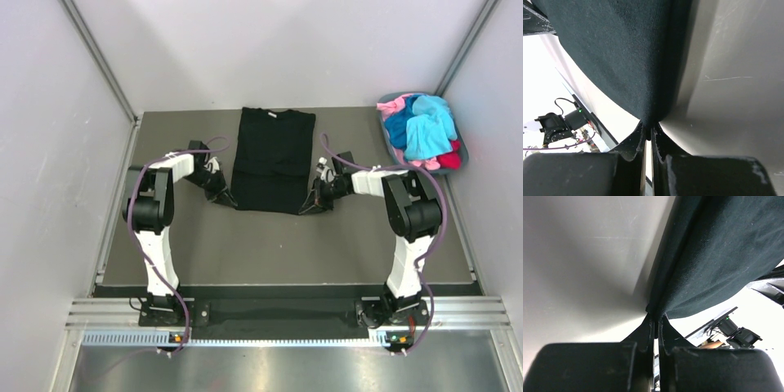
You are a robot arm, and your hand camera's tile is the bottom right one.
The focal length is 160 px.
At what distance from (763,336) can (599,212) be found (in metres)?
0.990

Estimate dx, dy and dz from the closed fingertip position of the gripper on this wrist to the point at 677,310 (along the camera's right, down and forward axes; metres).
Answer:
(0.024, -0.001, 0.027)

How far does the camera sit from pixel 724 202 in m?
0.088

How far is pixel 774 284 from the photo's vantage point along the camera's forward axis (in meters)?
0.277

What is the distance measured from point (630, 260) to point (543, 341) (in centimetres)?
7.0

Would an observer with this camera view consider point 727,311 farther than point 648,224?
Yes

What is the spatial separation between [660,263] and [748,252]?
118 millimetres

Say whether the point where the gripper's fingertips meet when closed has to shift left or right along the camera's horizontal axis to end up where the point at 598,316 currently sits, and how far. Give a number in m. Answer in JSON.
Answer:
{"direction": "left", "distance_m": 0.039}

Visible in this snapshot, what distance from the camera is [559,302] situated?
7.7 cm

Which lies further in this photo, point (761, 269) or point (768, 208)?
point (761, 269)

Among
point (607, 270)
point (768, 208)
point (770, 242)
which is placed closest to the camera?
point (607, 270)

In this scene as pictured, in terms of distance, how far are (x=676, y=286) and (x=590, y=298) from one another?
61 millimetres

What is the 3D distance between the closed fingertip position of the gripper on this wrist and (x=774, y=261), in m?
0.228

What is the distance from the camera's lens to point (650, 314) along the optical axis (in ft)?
0.434

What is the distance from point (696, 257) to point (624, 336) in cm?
10.7

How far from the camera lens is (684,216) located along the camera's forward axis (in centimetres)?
8.5

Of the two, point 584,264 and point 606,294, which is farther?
point 606,294

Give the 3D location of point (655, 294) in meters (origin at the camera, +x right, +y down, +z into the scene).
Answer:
(0.000, 0.000, 0.125)

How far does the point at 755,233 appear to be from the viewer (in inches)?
5.79

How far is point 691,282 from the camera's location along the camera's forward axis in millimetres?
130

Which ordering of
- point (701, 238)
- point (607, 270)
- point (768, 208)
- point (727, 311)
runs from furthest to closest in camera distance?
point (727, 311) > point (768, 208) > point (701, 238) > point (607, 270)

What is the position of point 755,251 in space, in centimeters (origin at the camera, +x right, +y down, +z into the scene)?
(11.1, -4.8, 17.6)

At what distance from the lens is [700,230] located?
9.8 cm

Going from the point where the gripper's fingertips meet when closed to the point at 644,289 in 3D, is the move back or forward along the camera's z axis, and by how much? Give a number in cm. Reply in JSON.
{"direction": "back", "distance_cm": 3.3}

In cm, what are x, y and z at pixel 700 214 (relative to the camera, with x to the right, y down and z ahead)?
(2.6, -4.6, 9.2)

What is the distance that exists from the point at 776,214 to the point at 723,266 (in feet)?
0.205

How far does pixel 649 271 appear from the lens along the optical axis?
102 millimetres
